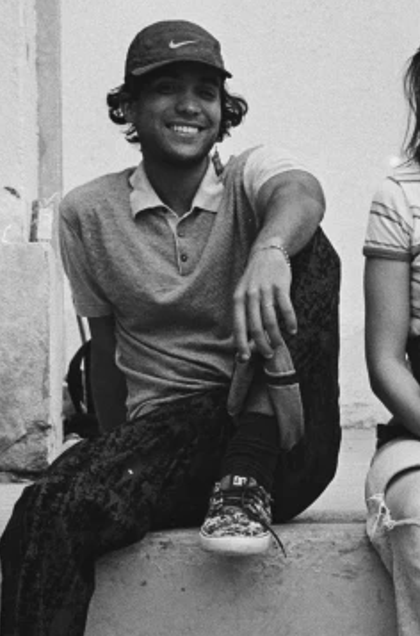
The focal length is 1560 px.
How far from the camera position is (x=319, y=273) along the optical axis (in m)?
2.82

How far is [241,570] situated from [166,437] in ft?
0.89

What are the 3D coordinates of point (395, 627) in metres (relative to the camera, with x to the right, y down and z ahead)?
(0.32, 0.53, 2.65)

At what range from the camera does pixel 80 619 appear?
2591 millimetres

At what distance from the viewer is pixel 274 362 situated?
8.80 feet

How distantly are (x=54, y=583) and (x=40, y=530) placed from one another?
0.09 meters

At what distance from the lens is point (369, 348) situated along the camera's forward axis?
2.87m

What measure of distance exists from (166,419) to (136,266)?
0.31 m

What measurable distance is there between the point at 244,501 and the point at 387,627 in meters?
0.33

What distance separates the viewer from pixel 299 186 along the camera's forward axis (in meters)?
2.85

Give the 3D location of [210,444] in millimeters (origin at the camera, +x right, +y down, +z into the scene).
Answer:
(1, 226, 2790)

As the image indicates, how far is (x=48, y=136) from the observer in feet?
16.9

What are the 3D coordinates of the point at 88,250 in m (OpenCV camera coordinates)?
(-0.23, -0.13, 2.98)

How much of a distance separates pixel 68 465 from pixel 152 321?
39 centimetres

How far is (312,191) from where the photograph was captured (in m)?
2.86

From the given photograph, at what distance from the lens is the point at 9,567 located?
8.53ft

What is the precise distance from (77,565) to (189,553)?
21 cm

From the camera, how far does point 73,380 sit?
151 inches
